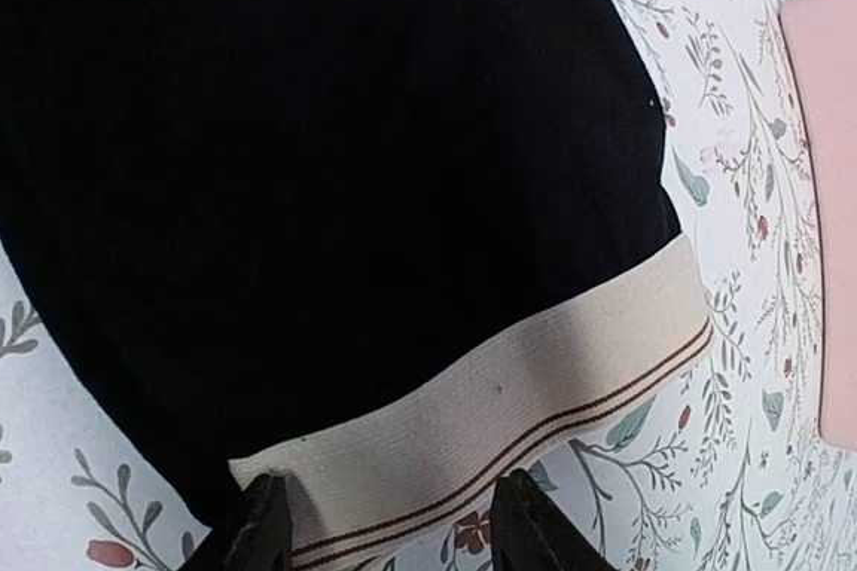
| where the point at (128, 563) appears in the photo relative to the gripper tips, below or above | Below. |
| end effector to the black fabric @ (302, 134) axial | 3.8 cm. |
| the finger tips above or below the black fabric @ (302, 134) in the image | Below. |
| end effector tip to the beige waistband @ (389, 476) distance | 0.4 cm. |
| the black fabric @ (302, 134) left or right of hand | Left. |
